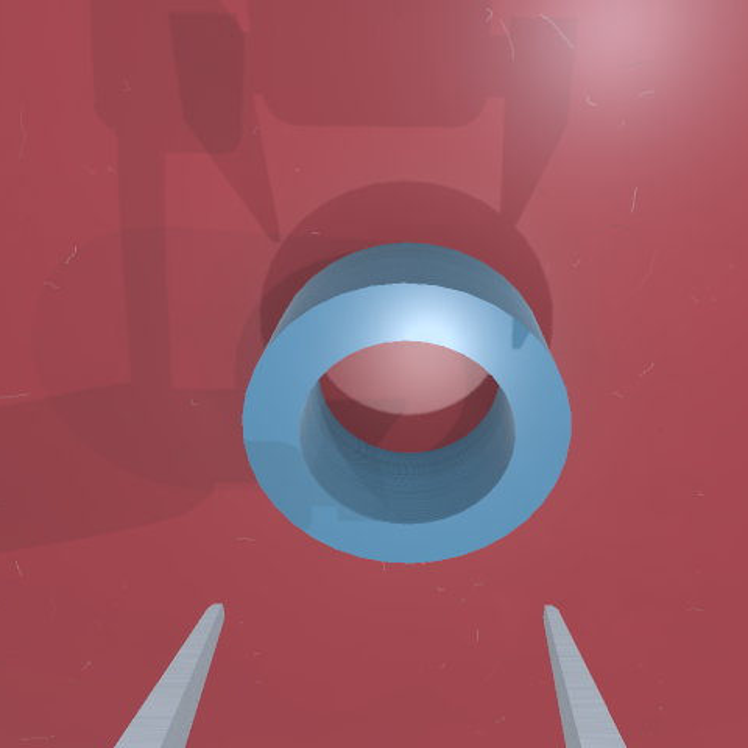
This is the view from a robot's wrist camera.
side-to-side offset of the point at (616, 370) from fingertips
In centimetres, please.
9.0 to the right

How much lateral travel brings the tool tip in line with the roll of tape @ (404, 486) in centimetres?
0.1 to the right

Tell me whether the jaws would still fall short of the roll of tape @ (404, 486) once pushed 20 cm along their axis.
No

gripper pushed 6.4 cm where it points... still short of the point at (393, 204)?
Yes

Is 40 cm more than the distance from the fingertips to the point at (117, 114)?
Yes

What vertical correction in the tool frame aligns the tool tip with the point at (393, 204) in centimetres?
6.9 up

By how much should the gripper move forward to bring its tips level with the point at (616, 370) in centimetres? Just the number.
12.7

